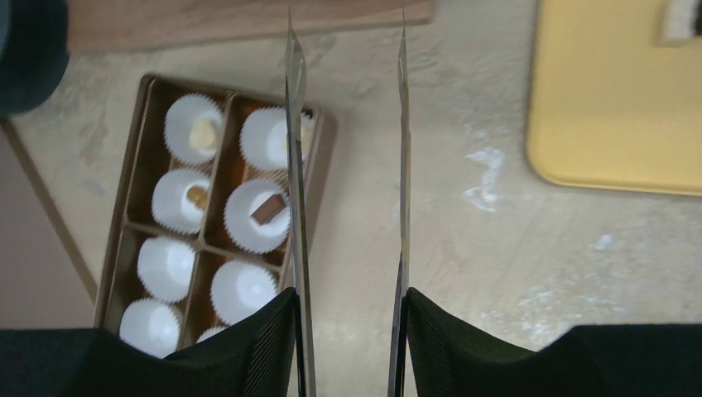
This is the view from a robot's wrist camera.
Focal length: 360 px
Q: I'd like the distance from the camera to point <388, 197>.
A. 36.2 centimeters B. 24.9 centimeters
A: A
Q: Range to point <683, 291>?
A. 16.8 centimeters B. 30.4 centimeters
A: B
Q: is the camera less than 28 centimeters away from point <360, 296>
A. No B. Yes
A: A
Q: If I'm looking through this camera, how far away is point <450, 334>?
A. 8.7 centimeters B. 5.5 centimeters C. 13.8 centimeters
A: A
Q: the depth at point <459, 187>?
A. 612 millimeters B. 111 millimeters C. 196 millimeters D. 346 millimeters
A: D
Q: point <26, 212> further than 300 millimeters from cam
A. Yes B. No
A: A
